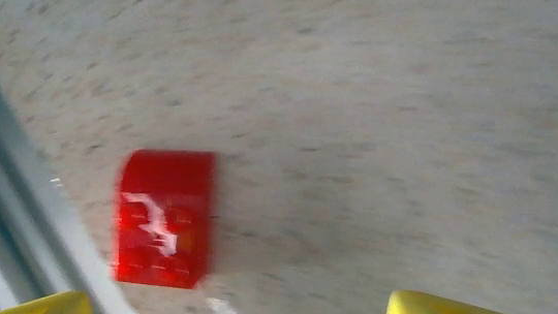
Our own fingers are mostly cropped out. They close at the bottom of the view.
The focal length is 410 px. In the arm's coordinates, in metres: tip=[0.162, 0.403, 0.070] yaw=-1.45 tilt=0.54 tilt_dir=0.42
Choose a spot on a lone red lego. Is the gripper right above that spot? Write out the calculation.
Lone red lego: at (164, 216)
Going straight down, the gripper lands at: (264, 261)
Error right in the image ≈ -0.033 m
Error up in the image ≈ 0.018 m
Image right, in the arm's axes = (cos(yaw), sin(yaw)) = (cos(-1.45), sin(-1.45)) = (0.121, -0.993)
Image up, in the arm's axes = (-sin(yaw), cos(yaw)) = (0.993, 0.121)
Move = error right · image right + error up · image up = -0.033 · (0.121, -0.993) + 0.018 · (0.993, 0.121) = (0.014, 0.035) m
Goal = tip + move = (0.162, 0.403) + (0.014, 0.035) = (0.176, 0.438) m
Distance to move = √(0.014² + 0.035²) = 0.038 m
Lined up (within 0.02 m)? 0.038 ≥ 0.02, so no
